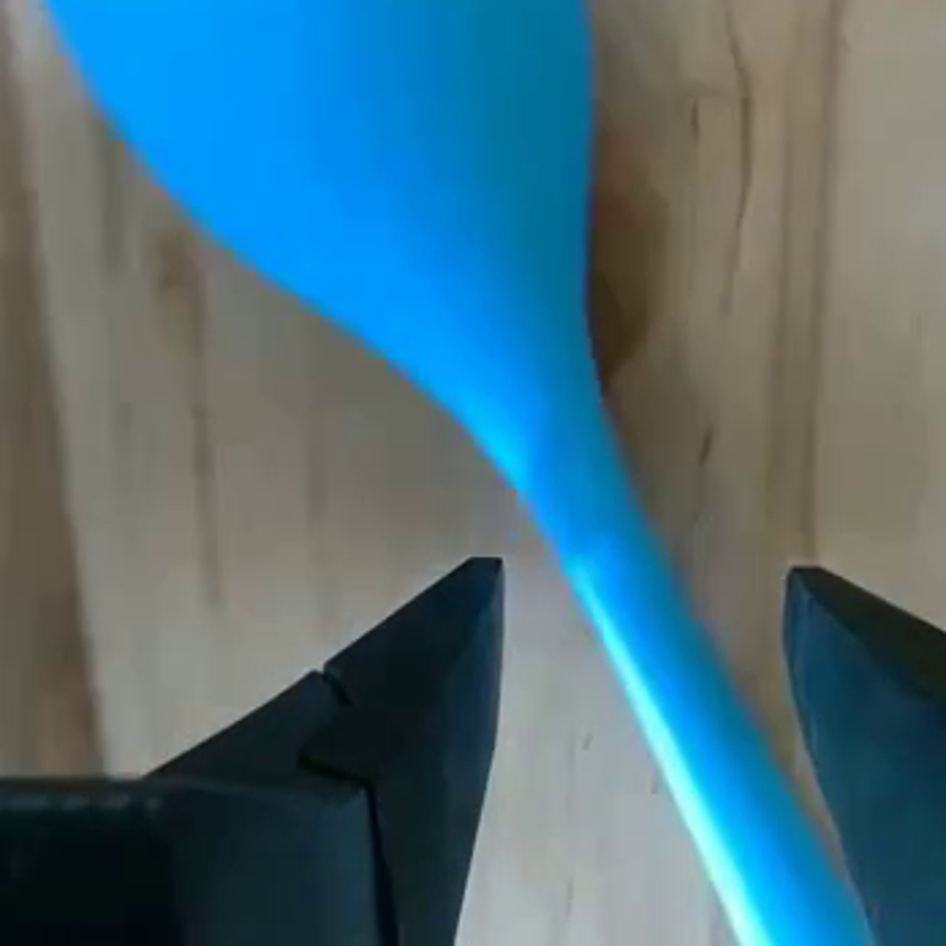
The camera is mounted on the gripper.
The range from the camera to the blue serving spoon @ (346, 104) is 8.2 centimetres.
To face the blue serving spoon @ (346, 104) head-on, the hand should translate 3.1 centimetres to the left and 5.9 centimetres up.
